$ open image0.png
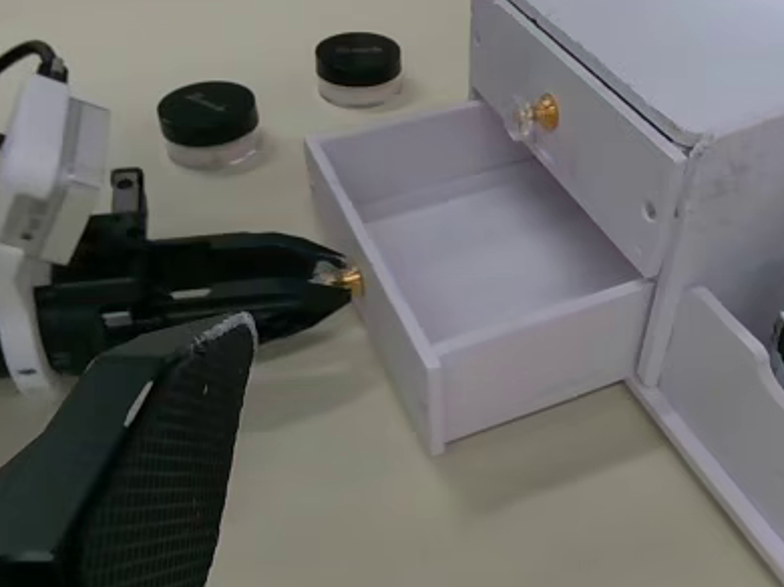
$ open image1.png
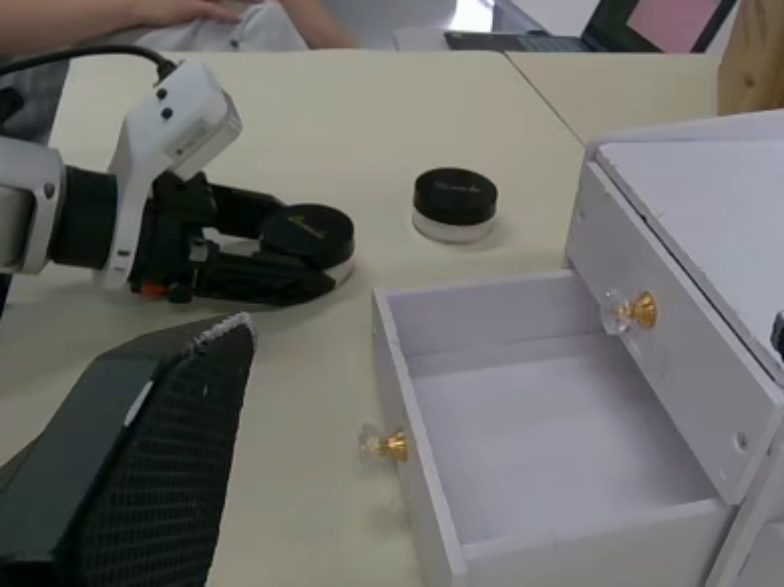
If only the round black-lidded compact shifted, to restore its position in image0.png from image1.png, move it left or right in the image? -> left
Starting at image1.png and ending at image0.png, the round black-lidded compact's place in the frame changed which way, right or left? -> left
